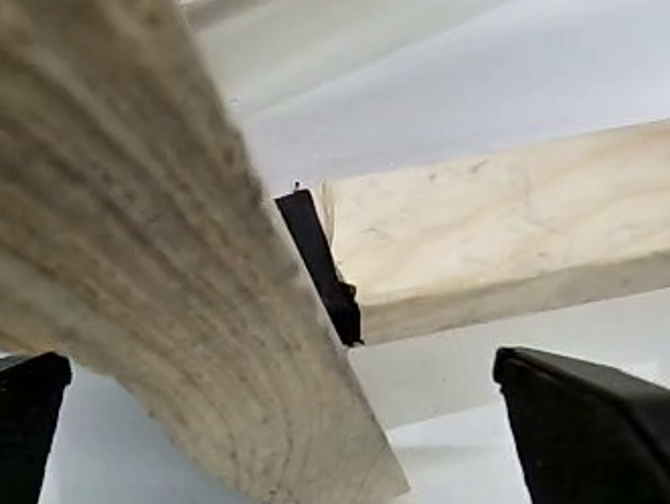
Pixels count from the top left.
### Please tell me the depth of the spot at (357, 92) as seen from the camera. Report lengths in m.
About 0.218 m

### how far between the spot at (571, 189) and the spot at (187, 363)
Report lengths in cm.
About 9.0 cm

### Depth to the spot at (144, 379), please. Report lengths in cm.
About 7.9 cm

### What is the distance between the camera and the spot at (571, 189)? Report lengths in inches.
About 5.2 in

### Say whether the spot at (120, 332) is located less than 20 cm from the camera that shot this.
Yes

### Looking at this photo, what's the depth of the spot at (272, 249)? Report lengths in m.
About 0.071 m

